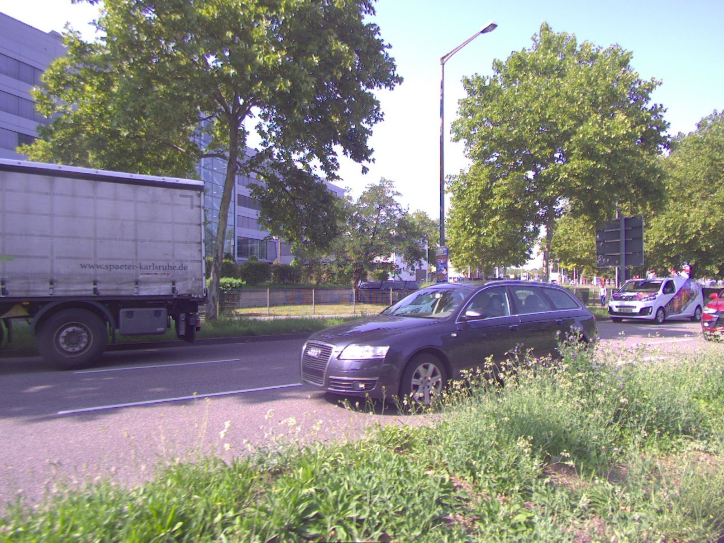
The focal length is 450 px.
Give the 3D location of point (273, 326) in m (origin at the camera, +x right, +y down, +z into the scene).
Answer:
(-2.59, 1.53, 12.84)

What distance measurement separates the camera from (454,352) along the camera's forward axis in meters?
5.29

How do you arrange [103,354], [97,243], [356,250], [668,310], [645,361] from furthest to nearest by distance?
[356,250] → [668,310] → [103,354] → [97,243] → [645,361]

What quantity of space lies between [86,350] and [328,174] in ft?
28.3

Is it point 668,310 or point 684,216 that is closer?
point 668,310

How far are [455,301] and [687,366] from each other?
3240 millimetres

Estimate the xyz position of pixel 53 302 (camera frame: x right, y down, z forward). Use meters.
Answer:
(-5.64, 0.54, 7.98)

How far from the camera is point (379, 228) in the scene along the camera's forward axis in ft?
107

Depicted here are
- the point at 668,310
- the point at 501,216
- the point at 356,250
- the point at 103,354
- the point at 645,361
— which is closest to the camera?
the point at 645,361

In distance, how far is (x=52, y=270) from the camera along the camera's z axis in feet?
24.9

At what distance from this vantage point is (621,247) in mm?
25358

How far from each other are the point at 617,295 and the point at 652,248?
3067cm

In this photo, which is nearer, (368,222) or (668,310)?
(668,310)

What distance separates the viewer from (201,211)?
903 cm

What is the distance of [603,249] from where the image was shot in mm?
26399

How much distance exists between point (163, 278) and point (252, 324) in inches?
181

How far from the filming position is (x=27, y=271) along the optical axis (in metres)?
7.43

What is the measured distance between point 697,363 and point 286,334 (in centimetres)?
986

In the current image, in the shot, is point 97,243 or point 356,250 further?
point 356,250

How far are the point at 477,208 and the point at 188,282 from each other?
1882 cm

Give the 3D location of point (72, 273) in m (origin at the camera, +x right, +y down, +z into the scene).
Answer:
(-5.14, 0.02, 7.78)

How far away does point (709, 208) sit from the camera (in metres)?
33.1

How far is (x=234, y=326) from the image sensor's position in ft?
40.9
